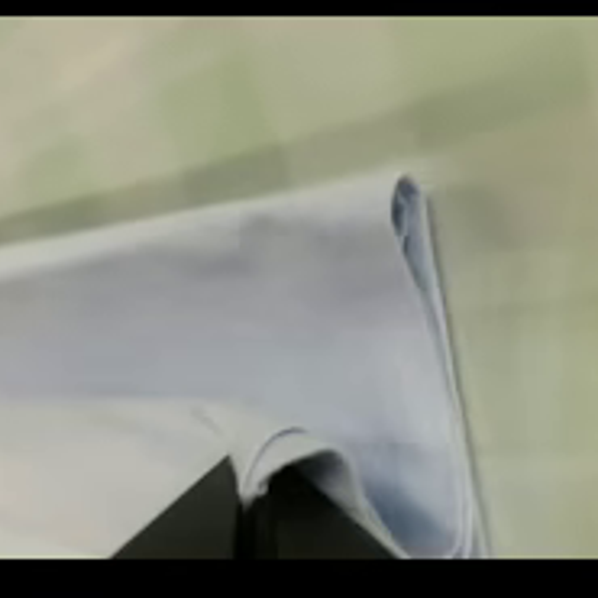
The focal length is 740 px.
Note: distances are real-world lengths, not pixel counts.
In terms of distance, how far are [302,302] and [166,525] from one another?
3.53 inches

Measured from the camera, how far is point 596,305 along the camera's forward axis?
0.176m

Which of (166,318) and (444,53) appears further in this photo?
(166,318)

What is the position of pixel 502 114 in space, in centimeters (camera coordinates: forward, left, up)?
(17.4, -4.6, 4.2)

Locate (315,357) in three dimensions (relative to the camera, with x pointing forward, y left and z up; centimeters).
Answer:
(21.9, -0.5, -1.7)

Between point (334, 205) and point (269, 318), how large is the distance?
0.136 feet

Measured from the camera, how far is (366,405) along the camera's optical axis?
0.212 m

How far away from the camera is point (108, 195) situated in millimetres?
256

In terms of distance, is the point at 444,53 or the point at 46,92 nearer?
the point at 444,53

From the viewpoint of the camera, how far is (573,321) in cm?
17.9

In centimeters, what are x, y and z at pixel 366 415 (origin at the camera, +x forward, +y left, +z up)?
(21.2, -1.9, -3.3)

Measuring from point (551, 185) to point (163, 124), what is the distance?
0.121 meters

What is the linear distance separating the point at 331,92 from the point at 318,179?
0.076 feet

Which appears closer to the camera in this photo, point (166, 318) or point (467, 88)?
point (467, 88)

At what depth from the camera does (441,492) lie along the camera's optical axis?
20.6 centimetres

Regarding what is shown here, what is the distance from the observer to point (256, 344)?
229 millimetres

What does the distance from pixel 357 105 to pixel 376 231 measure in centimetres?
3.3

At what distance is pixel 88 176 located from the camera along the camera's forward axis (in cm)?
25.8

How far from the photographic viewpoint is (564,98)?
0.166m

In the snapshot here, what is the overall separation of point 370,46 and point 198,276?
3.36 inches

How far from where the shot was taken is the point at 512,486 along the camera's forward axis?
7.77 inches
